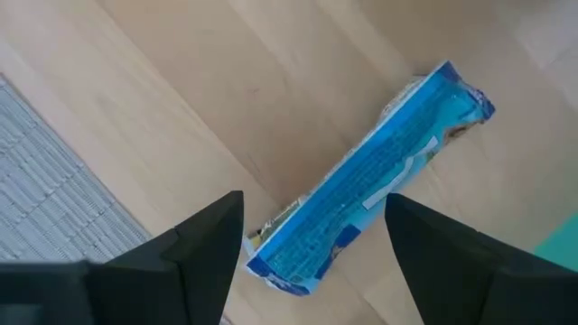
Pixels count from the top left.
Measured from the camera, the closer of the blue-wrapped granola bar near (370, 181) and pixel (271, 46) is the blue-wrapped granola bar near (370, 181).
The z-distance from the camera to pixel (281, 91) is 135 mm.
From the lens, pixel (206, 232) is about 72 mm away.
